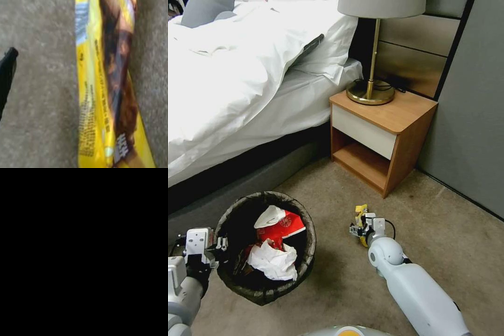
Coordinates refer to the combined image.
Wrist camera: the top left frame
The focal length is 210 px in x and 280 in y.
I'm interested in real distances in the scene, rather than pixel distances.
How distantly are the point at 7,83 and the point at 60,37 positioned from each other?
0.250 ft

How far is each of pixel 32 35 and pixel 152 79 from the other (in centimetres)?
10.7

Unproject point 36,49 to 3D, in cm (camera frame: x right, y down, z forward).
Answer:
(-4.1, -2.3, 18.2)

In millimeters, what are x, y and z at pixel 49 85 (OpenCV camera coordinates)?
(-29, 1, 178)

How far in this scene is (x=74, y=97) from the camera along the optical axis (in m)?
0.175

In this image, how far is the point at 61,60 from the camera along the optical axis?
17.9 centimetres

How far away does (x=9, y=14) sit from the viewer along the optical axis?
0.189 meters

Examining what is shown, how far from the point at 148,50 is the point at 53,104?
8.7cm

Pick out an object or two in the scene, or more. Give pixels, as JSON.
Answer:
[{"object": "wrapper", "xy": [109, 81]}]

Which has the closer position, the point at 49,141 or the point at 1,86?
the point at 1,86

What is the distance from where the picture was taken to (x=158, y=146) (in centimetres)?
16.1

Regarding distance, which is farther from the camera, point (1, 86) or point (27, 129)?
point (27, 129)

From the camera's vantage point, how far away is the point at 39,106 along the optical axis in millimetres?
177

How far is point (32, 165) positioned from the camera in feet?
0.561

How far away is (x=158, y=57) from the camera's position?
17.3 cm

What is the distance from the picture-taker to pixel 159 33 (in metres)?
0.175

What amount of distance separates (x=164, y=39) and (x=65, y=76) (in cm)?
8.8
